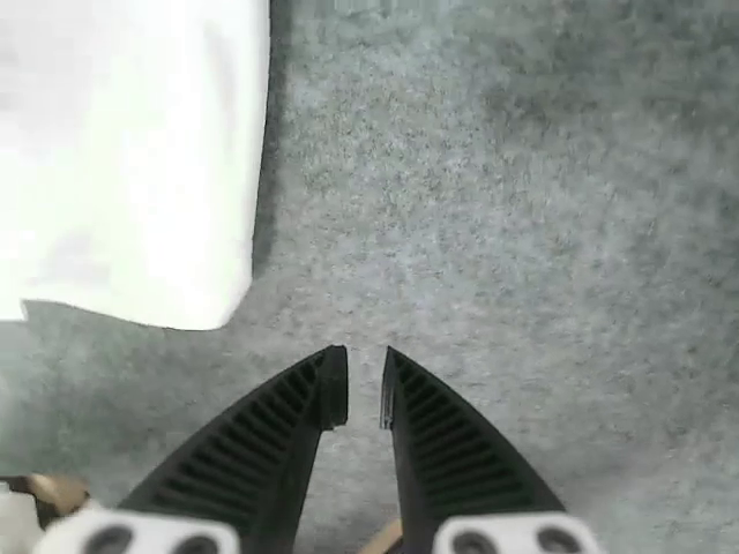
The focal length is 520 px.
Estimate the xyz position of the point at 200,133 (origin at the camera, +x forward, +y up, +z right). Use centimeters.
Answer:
(18.0, 5.0, -6.2)

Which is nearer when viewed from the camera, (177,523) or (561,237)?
(177,523)

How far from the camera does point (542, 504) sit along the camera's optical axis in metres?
0.082

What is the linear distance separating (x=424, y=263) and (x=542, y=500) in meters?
0.140

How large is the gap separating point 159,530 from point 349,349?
0.161 m

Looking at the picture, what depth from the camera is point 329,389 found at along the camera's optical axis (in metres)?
0.120

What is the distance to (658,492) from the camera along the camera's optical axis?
0.259m

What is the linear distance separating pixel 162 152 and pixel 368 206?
0.077 meters

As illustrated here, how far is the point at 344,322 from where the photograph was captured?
0.750ft

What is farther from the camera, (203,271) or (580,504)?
(580,504)

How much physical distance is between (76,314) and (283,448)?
17.9cm

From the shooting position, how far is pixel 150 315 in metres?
0.205

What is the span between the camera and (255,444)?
3.75 inches

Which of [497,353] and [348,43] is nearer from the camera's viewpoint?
[348,43]

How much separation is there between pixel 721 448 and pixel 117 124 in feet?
0.967

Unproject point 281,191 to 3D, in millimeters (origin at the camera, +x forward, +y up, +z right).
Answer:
(206, 34, -40)

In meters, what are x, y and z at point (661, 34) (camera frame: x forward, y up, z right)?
(0.181, 0.085, 0.097)

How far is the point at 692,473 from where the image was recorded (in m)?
0.254

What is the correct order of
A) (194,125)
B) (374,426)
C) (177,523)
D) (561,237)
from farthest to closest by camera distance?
1. (374,426)
2. (561,237)
3. (194,125)
4. (177,523)

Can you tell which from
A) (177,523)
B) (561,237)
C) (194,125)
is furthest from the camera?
(561,237)

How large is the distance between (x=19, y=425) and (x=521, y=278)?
0.814 feet

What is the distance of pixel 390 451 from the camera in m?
0.255

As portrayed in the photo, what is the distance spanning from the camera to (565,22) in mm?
180
